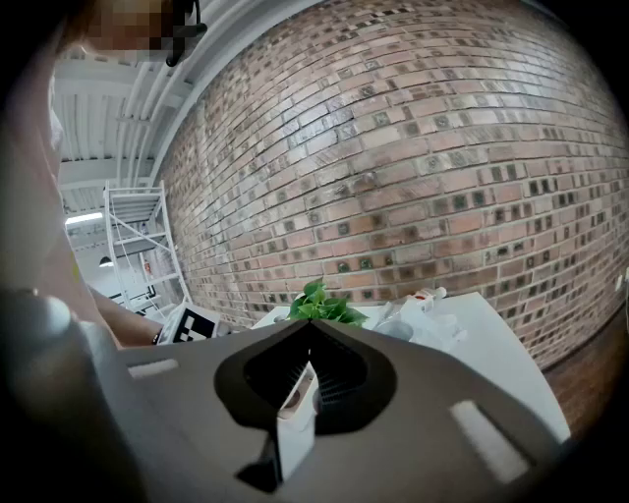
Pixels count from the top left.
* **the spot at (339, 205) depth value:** 45.8 cm
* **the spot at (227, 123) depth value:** 57.8 cm
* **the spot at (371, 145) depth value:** 37.3 cm
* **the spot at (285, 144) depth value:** 48.3 cm
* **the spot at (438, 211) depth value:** 33.8 cm
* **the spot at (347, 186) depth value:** 43.4 cm
